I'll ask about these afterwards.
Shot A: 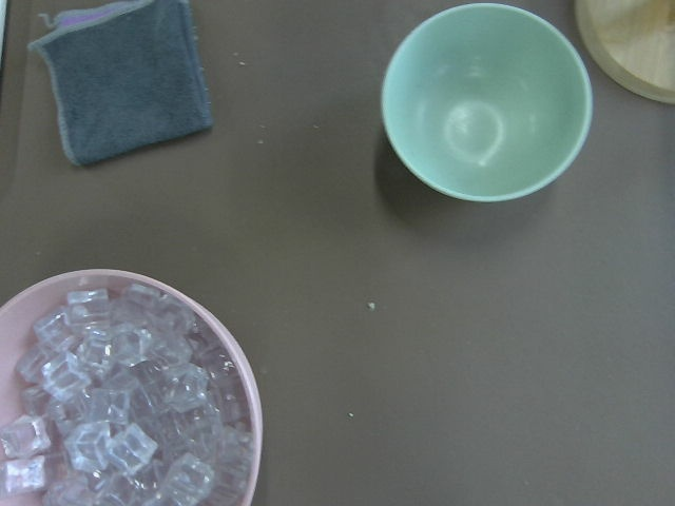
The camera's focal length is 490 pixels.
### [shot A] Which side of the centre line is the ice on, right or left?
left

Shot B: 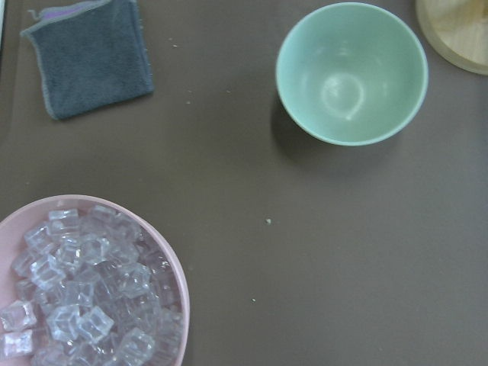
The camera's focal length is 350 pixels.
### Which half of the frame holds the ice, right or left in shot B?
left

